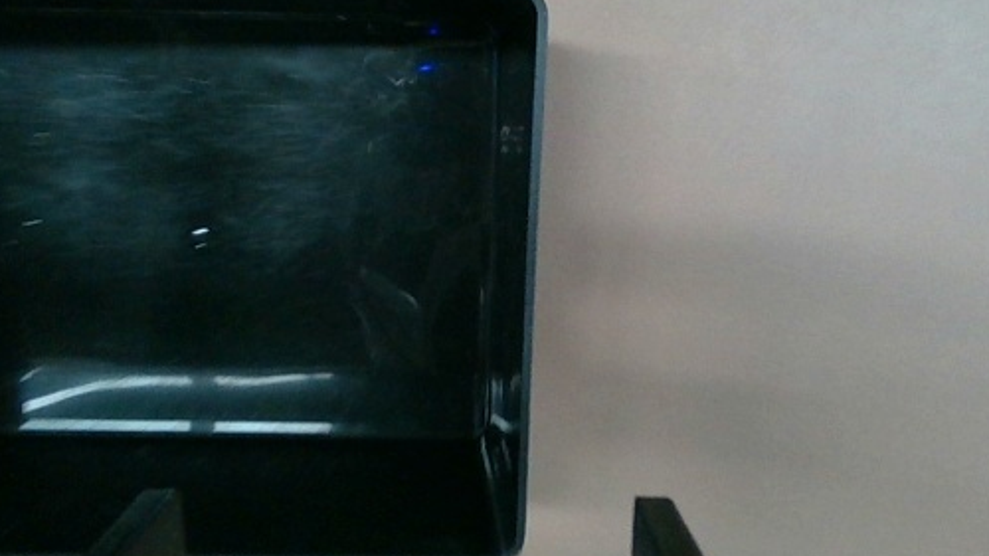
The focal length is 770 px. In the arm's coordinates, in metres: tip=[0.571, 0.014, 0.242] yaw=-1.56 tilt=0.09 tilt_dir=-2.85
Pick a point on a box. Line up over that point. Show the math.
Box: at (190, 234)
Where the gripper would land: (429, 256)
Gap right in the image: about -0.124 m
Gap up in the image: about 0.013 m
Image right, in the arm's axes = (cos(yaw), sin(yaw)) = (cos(-1.56), sin(-1.56)) = (0.011, -1.000)
Image up, in the arm's axes = (-sin(yaw), cos(yaw)) = (1.000, 0.011)
Move = gap right * image right + gap up * image up = -0.124 * (0.011, -1.000) + 0.013 * (1.000, 0.011) = (0.012, 0.124) m
New position = tip + move = (0.571, 0.014) + (0.012, 0.124) = (0.583, 0.138) m
Distance to move = sqrt(0.012^2 + 0.124^2) = 0.125 m
Lined up before moving (within 0.02 m)? 0.125 >= 0.02, so no
